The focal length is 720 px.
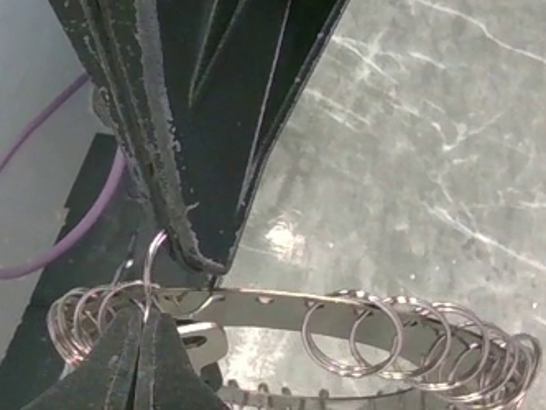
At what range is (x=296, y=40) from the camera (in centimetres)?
16.7

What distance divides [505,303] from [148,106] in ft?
1.117

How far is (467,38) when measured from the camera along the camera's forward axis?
530 millimetres

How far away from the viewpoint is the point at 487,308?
434 millimetres

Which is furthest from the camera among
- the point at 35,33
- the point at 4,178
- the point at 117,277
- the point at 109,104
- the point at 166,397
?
the point at 35,33

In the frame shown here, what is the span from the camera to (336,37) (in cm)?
54.9

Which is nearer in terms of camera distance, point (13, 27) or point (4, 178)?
point (4, 178)

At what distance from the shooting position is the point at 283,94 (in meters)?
0.166

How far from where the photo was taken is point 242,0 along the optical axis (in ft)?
0.500

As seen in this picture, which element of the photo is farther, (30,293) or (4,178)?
(4,178)

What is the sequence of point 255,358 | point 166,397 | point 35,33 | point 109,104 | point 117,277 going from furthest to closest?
point 35,33 → point 117,277 → point 255,358 → point 109,104 → point 166,397

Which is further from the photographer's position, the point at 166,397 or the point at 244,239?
the point at 244,239

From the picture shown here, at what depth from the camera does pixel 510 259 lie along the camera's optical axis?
44.6cm

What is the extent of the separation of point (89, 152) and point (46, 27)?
0.476ft

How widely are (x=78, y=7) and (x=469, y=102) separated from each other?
397 mm

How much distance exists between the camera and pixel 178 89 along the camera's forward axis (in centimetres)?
14.8

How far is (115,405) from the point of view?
0.294ft

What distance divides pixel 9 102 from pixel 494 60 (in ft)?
1.205

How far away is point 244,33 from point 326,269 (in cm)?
31.4

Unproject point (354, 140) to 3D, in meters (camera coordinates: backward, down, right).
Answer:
(-0.504, -0.043, 0.053)

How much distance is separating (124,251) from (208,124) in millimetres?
344

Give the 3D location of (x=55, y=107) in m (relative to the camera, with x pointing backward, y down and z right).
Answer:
(-0.550, -0.077, -0.173)

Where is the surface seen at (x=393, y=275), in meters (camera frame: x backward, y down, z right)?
(-0.452, 0.044, 0.072)
